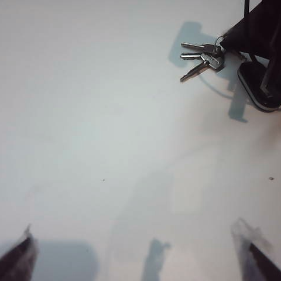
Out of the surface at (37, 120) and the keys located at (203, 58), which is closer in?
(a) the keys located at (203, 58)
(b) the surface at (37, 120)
(b)

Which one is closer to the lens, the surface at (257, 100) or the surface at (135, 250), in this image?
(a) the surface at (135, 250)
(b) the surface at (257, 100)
(a)

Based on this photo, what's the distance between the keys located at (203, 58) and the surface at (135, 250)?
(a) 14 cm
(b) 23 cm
(b)

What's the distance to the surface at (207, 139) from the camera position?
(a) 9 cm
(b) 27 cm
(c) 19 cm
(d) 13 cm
(b)

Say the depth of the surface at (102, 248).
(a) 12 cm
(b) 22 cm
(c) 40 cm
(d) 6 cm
(b)

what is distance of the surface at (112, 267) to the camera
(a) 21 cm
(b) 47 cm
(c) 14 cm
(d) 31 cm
(a)

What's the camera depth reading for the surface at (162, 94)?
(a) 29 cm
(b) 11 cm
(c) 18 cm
(a)

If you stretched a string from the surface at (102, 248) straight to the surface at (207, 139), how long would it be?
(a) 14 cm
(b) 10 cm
(a)

